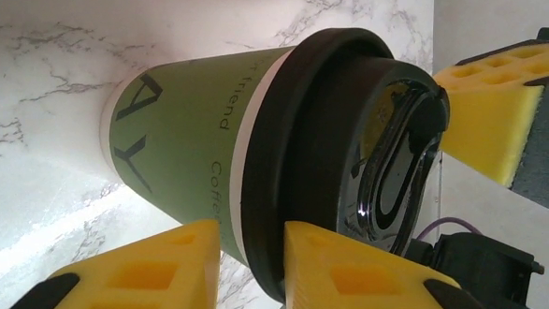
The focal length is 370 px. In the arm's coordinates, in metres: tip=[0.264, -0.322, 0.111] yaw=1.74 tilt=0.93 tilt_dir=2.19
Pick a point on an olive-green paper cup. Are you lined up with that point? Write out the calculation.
Olive-green paper cup: pixel (189, 140)
Spot straight below the gripper: (252, 239)
Offset right in the image ≈ 0.002 m
Offset up in the image ≈ 0.022 m
Image right, in the arm's axes = (cos(yaw), sin(yaw)) = (cos(1.74), sin(1.74)) = (-0.168, 0.986)
Image up, in the arm's axes = (-sin(yaw), cos(yaw)) = (-0.986, -0.168)
Move = offset right · image right + offset up · image up = 0.002 · (-0.168, 0.986) + 0.022 · (-0.986, -0.168) = (-0.022, -0.002) m
New position = tip + move = (0.264, -0.322) + (-0.022, -0.002) = (0.242, -0.324) m
Distance to move = √((-0.022)² + (-0.002)²) = 0.022 m
Lined up (within 0.02 m)? 0.022 ≥ 0.02, so no
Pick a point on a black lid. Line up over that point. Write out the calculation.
Black lid: pixel (325, 154)
Spot straight below the gripper: (252, 239)
Offset right in the image ≈ 0.007 m
Offset up in the image ≈ 0.023 m
Image right, in the arm's axes = (cos(yaw), sin(yaw)) = (cos(1.74), sin(1.74)) = (-0.168, 0.986)
Image up, in the arm's axes = (-sin(yaw), cos(yaw)) = (-0.986, -0.168)
Move = offset right · image right + offset up · image up = 0.007 · (-0.168, 0.986) + 0.023 · (-0.986, -0.168) = (-0.024, 0.003) m
New position = tip + move = (0.264, -0.322) + (-0.024, 0.003) = (0.240, -0.319) m
Distance to move = √((-0.024)² + 0.003²) = 0.024 m
Lined up to begin with (within 0.02 m)? 0.024 ≥ 0.02, so no
